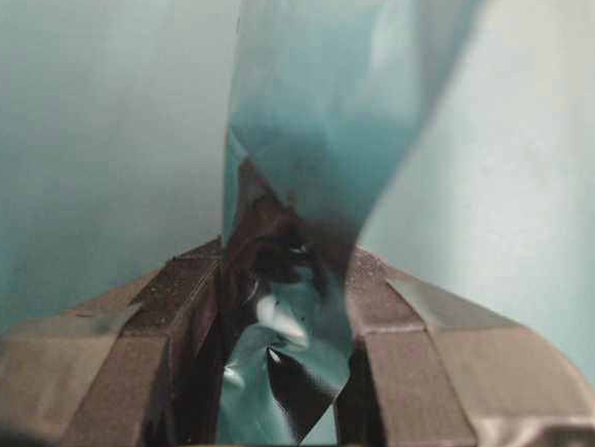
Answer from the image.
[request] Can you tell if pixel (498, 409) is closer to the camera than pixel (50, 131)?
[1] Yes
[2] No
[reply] 1
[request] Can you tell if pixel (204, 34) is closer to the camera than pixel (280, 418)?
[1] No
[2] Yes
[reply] 1
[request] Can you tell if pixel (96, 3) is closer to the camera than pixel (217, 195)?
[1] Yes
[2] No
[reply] 2
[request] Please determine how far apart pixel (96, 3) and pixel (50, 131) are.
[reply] 4 cm
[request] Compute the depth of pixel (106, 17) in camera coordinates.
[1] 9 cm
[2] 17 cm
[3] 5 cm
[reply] 2
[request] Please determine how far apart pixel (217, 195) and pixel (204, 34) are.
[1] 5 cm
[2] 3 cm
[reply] 1
